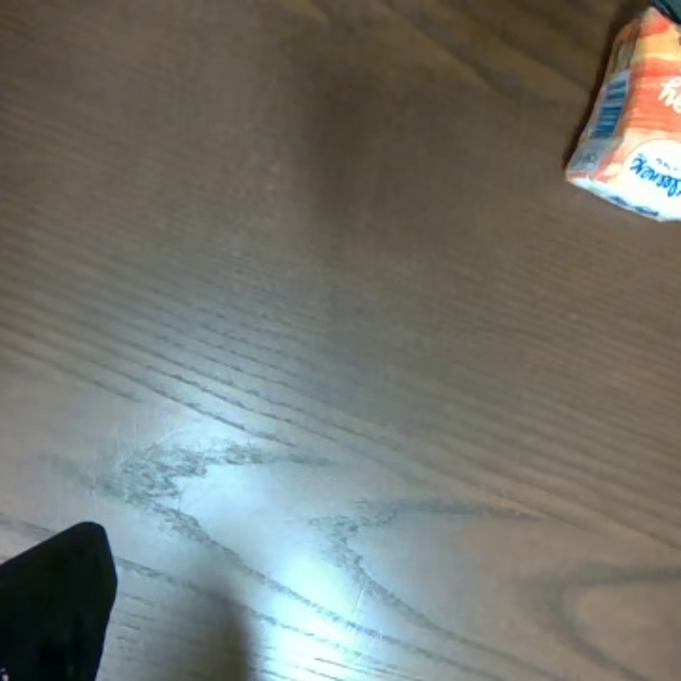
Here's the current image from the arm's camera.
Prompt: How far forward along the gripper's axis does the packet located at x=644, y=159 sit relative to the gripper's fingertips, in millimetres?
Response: 188 millimetres more.

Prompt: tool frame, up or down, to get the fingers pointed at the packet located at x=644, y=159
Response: Move the gripper up.

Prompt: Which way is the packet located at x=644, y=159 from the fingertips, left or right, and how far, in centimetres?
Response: For the packet located at x=644, y=159: 10.0 centimetres right.

